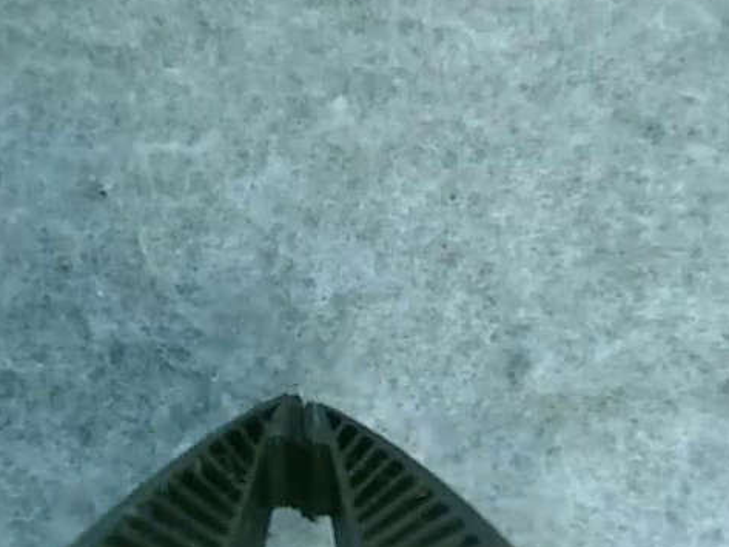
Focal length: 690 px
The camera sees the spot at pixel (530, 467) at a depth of 134 mm.
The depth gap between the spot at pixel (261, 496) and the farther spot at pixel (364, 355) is 32 mm.
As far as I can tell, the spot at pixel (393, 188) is 141 mm from the camera.
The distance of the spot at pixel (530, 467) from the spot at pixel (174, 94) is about 102 mm.
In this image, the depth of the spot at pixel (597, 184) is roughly 143 mm.
